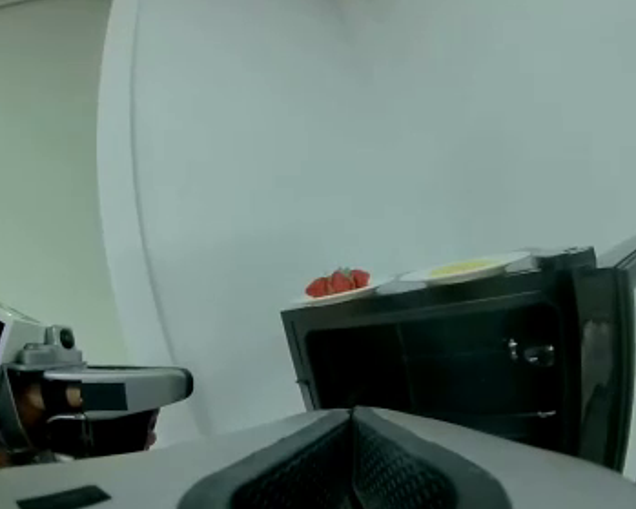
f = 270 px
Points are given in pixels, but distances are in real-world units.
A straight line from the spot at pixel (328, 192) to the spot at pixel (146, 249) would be six hundred one millimetres long.
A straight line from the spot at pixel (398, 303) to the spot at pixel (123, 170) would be seven hundred ninety-two millimetres long.
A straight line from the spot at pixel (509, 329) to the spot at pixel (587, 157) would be six hundred seventy-five millimetres long.
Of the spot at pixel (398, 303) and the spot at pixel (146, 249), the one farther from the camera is the spot at pixel (146, 249).
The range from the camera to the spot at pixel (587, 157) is five hundred thirty-five millimetres.
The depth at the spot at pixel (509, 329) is two hundred eighty-five millimetres.
